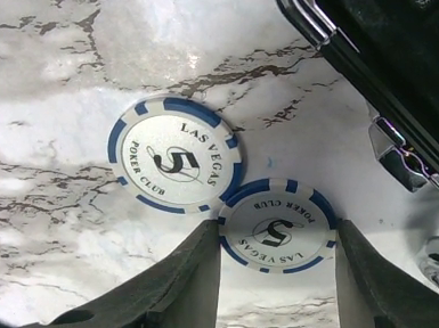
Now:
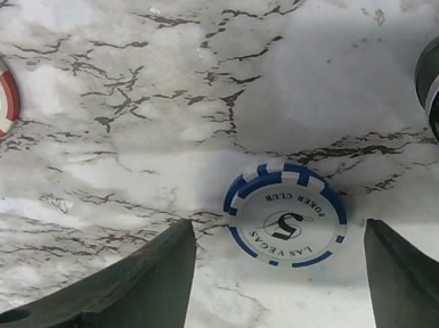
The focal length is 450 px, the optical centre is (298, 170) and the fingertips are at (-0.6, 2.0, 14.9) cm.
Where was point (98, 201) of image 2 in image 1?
out of view
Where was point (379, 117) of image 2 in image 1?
[261, 30]
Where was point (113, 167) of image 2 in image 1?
out of view
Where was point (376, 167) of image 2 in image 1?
[271, 93]
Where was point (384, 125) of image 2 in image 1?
[269, 39]
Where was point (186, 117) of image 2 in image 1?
[42, 51]
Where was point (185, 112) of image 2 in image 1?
[39, 44]
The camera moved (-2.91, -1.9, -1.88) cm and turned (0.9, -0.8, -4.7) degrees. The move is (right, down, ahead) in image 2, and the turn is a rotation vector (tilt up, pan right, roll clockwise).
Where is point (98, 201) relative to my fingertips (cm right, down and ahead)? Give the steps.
Same point in image 1: out of view, so can't triangulate
Depth ≈ 15.9 cm
Right of the camera = (x − centre x) × depth ÷ focal length = (98 − 298) × 15.9 ÷ 450 = -7.1 cm
Down from the camera = (y − centre y) × depth ÷ focal length = (201 − 170) × 15.9 ÷ 450 = 1.1 cm
Offset = (right, down, depth) − fingertips = (-7.1, 1.1, 15.9) − (-0.6, 2.0, 14.9) = (-6.5, -0.9, 1.0) cm
Would the fingertips close on that exact spot? no
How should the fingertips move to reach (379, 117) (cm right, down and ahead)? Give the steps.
Same point in image 1: (261, 30)
Lens distortion: small
Without the rotation = (261, 30) rotated by (-0.9, 0.8, 4.7) degrees = (279, 36)
Shift in x = 279 − 379 = -100 px
Pixels from centre = 279 − 298 = -19 px
Depth = (focal length × move right − pixels from centre × move ahead) ÷ shift = (450 × (-2.91) − (-19) × (-1.88)) ÷ (-100) = (-1309.5 − 35.72) ÷ (-100) = -1345.22 ÷ (-100) = 13.5 cm
Right of the camera = (x − centre x) × depth ÷ focal length = (379 − 298) × 13.5 ÷ 450 = 2.4 cm
Down from the camera = (y − centre y) × depth ÷ focal length = (117 − 170) × 13.5 ÷ 450 = -1.6 cm
Offset = (right, down, depth) − fingertips = (2.4, -1.6, 13.5) − (-0.6, 2.0, 14.9) = (3.0, -3.6, -1.4) cm
Would the fingertips close on that exact spot? no
